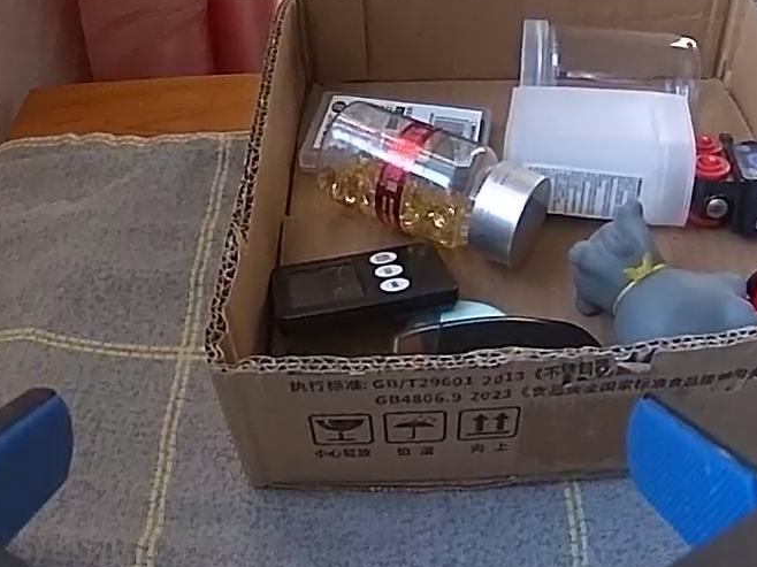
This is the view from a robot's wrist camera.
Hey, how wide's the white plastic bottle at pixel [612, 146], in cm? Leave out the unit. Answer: 8.1
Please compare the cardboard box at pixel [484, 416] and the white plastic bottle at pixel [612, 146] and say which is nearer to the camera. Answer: cardboard box
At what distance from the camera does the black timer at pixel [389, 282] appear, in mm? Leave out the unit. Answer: 323
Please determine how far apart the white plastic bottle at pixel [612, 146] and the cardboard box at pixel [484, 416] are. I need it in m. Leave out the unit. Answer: 0.141
